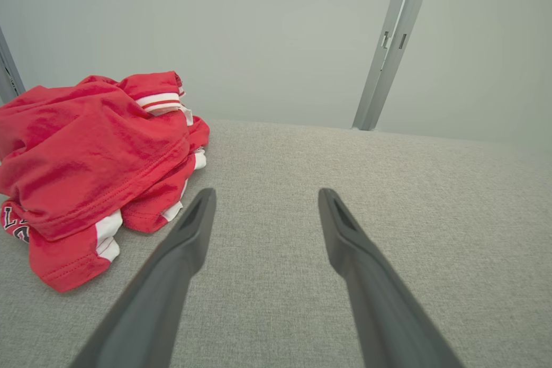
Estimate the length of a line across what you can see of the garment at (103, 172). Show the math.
True size ≈ 16.4 cm
Endpoints: (53, 88), (137, 230)
Size in the image = sqrt((137 - 53)^2 + (230 - 88)^2) = 165 px
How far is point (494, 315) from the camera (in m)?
0.205
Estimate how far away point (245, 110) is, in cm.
75.8
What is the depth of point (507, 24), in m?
0.607
